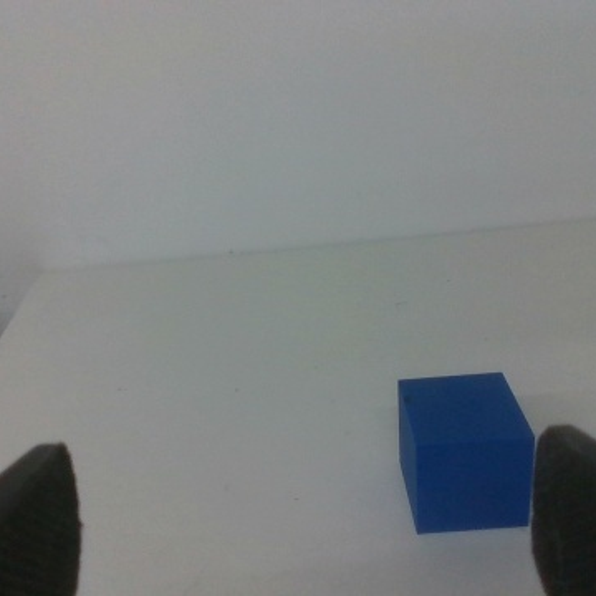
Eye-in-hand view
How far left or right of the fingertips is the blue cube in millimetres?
right by 74 millimetres
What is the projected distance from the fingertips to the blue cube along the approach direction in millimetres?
183 millimetres
